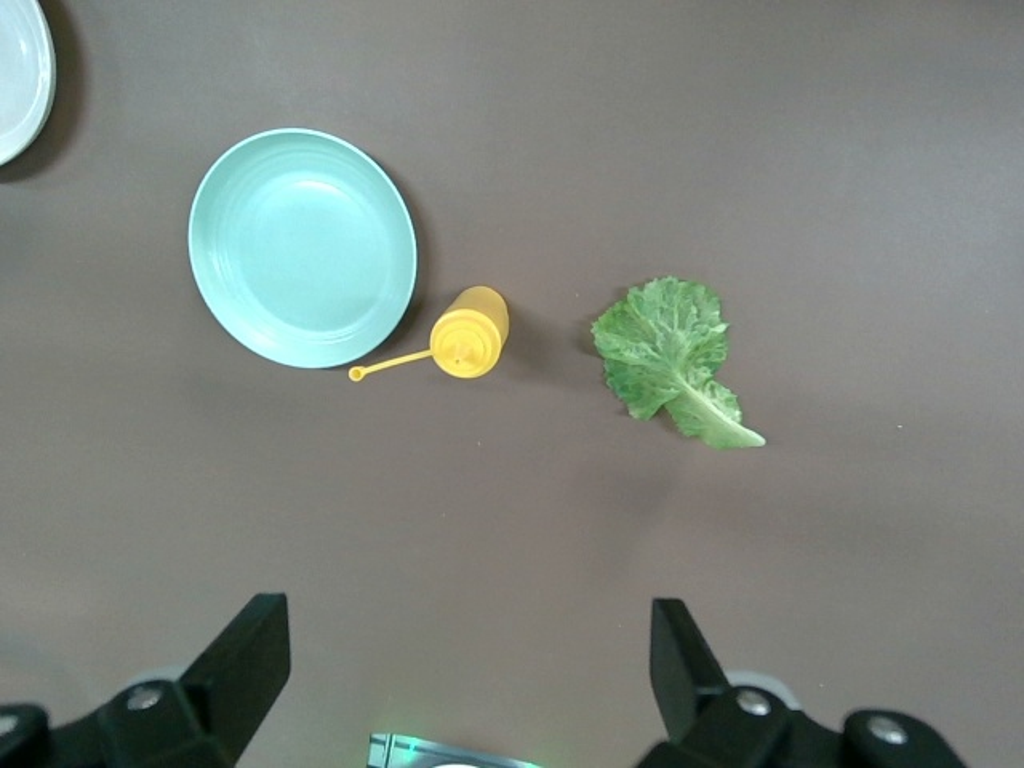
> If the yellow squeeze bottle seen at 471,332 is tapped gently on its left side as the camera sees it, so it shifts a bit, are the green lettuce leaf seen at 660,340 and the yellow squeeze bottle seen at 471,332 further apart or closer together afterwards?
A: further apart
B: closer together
B
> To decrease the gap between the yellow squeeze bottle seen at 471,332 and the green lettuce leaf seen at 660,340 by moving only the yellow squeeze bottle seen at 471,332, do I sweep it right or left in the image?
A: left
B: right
B
